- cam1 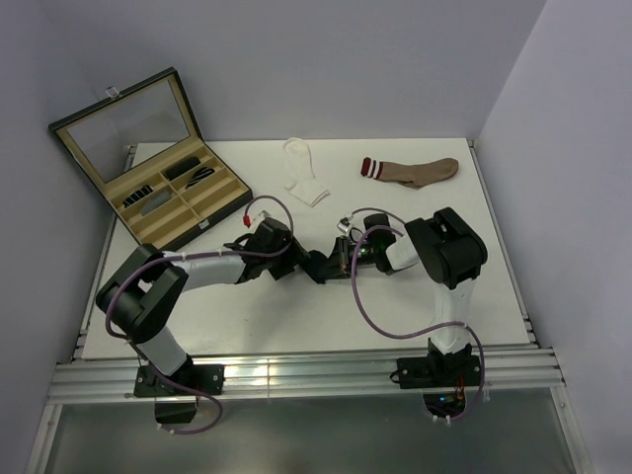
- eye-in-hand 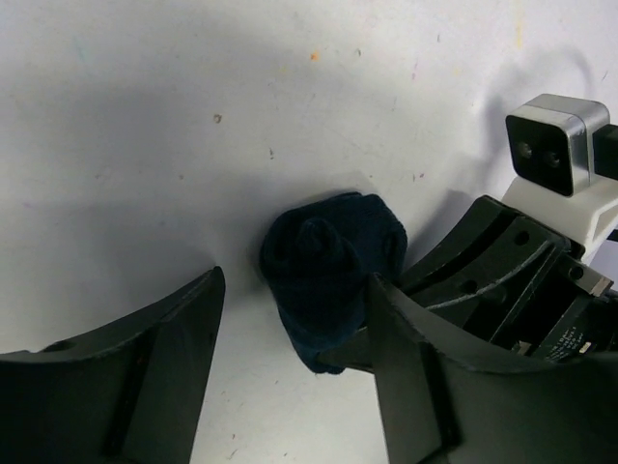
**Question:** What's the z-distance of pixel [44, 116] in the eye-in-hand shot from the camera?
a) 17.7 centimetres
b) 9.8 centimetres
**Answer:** b

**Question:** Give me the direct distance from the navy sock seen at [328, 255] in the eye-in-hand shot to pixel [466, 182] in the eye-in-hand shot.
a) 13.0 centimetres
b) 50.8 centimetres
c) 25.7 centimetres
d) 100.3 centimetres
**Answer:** a

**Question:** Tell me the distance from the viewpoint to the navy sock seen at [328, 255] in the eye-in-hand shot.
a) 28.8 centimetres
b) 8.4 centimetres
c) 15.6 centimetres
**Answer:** c

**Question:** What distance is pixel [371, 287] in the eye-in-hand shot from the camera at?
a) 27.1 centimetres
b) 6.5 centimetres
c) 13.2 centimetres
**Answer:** c

